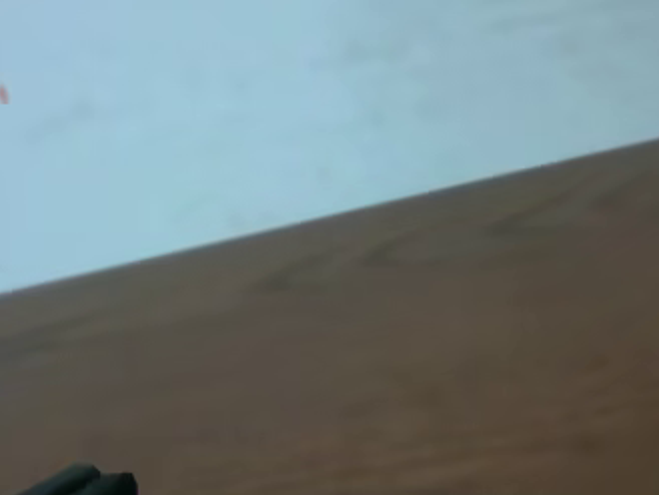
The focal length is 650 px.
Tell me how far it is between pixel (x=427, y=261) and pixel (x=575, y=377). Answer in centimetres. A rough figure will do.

18

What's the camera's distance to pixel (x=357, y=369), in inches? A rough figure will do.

17

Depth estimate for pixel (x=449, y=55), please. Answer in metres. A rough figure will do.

0.57

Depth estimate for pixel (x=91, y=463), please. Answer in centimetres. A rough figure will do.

42

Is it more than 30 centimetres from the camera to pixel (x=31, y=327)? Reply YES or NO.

YES.

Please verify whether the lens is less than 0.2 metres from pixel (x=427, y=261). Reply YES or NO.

NO.

